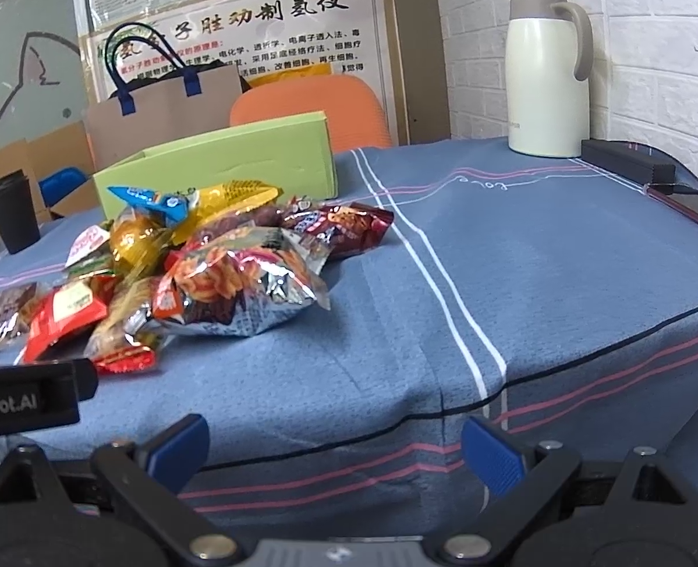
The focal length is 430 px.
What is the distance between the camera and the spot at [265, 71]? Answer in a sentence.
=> Judging by eye, the spot at [265, 71] is 1.185 m from the camera.
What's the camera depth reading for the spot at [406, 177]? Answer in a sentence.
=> The distance between the lens and the spot at [406, 177] is 0.525 m.
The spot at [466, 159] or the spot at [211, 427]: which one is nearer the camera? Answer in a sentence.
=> Of the spot at [466, 159] and the spot at [211, 427], nearest the camera position is the spot at [211, 427].
